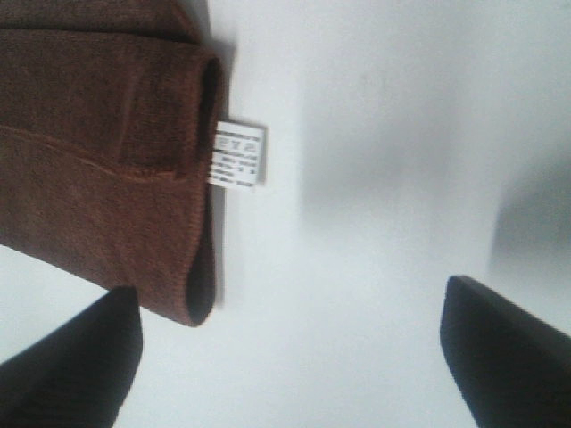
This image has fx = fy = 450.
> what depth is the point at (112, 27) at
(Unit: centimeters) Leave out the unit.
18.3
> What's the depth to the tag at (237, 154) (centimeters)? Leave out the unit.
18.1
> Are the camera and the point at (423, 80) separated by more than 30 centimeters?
no
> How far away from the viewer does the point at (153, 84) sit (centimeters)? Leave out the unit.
17.4
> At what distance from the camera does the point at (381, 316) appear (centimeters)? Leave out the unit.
17.4
